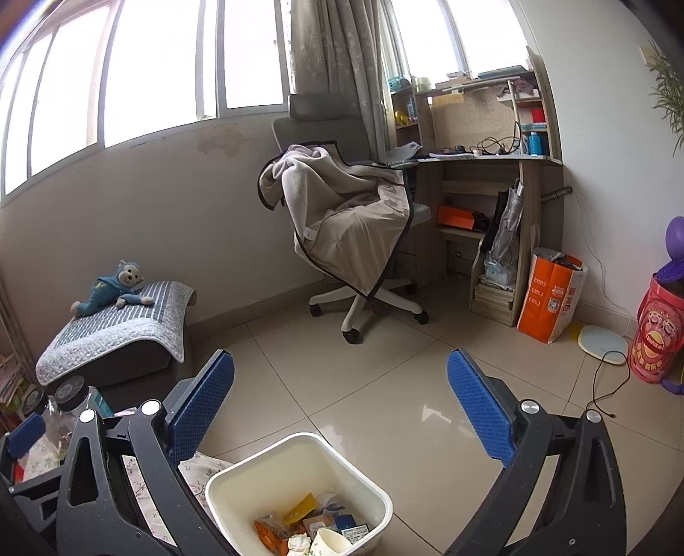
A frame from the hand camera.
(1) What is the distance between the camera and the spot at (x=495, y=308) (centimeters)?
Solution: approximately 101.5 centimeters
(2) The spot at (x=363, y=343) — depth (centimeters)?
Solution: approximately 104.0 centimeters
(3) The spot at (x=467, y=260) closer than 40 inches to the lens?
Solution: no
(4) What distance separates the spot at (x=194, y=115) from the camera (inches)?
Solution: approximately 38.1 inches
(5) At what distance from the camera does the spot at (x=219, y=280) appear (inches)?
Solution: approximately 47.5 inches
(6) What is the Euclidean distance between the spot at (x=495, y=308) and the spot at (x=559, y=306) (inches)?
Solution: approximately 12.7 inches
